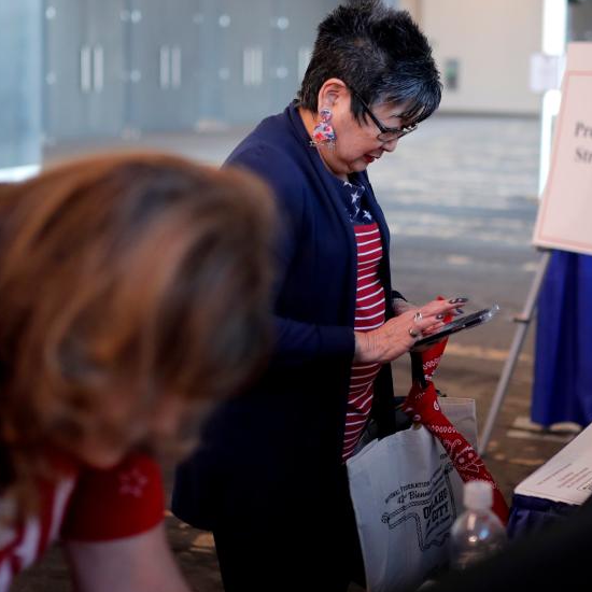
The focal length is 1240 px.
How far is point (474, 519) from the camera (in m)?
1.517
